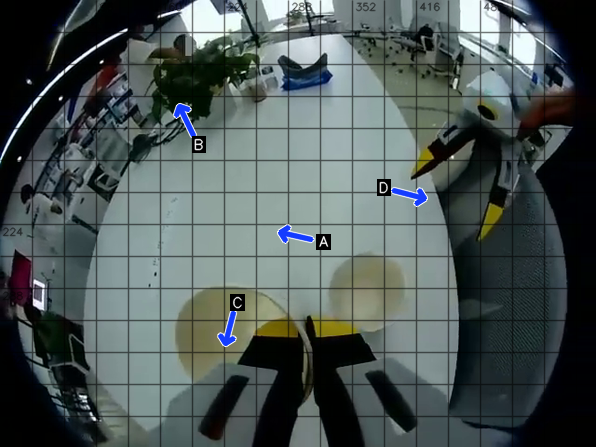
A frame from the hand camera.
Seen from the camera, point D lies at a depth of 12.1 inches.
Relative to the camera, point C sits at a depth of 4.8 inches.
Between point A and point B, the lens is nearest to point A.
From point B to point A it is 22.2 inches.
